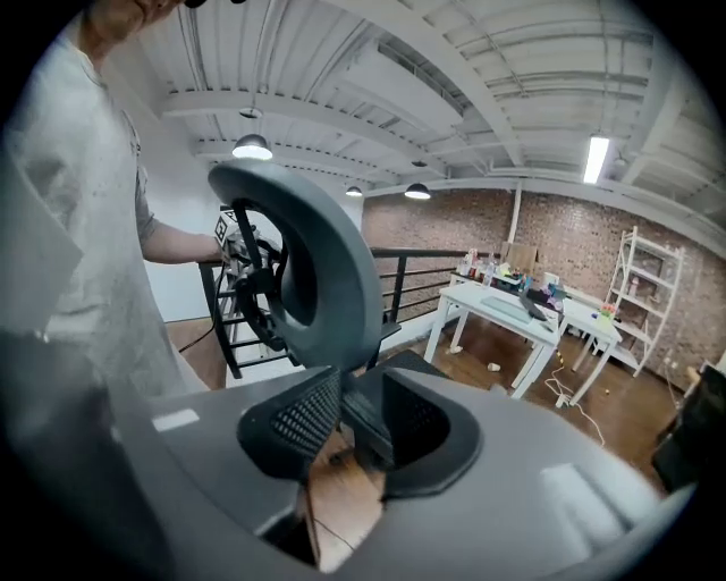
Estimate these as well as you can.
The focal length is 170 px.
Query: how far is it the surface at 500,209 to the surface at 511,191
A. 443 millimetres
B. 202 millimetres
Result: A
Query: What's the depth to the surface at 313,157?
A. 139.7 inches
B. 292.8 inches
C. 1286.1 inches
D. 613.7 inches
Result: A
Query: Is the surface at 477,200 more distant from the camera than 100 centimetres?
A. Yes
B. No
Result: A
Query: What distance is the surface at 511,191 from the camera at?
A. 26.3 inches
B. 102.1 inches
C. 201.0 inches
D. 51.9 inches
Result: B
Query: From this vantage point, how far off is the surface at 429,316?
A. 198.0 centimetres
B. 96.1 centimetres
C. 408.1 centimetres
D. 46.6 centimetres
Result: A
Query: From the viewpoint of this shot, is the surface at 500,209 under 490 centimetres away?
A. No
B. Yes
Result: B
